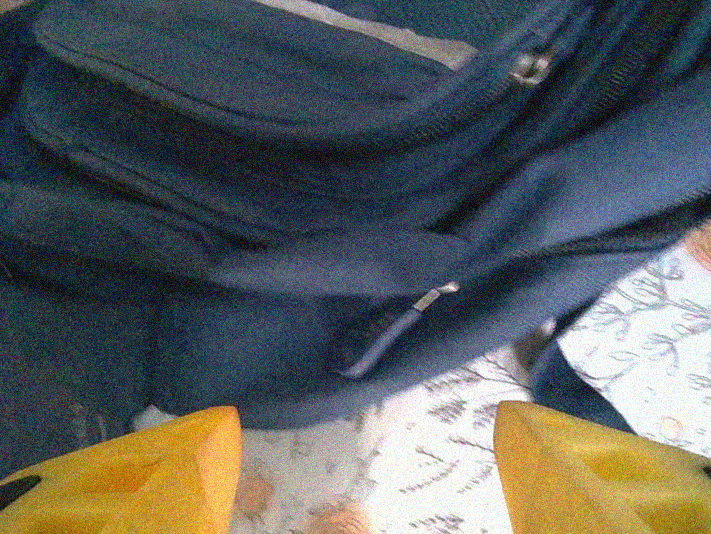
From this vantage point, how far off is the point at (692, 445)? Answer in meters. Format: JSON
{"result_m": 0.167}
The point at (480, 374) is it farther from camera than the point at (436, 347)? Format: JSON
{"result": true}
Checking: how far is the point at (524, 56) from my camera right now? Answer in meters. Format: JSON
{"result_m": 0.114}
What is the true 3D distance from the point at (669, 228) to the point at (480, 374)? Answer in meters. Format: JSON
{"result_m": 0.096}
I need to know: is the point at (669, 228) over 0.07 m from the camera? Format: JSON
{"result": true}
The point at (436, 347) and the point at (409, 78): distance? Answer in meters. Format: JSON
{"result_m": 0.076}
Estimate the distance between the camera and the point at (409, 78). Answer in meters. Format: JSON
{"result_m": 0.114}
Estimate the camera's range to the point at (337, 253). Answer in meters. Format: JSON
{"result_m": 0.105}
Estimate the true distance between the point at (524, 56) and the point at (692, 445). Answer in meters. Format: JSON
{"result_m": 0.161}
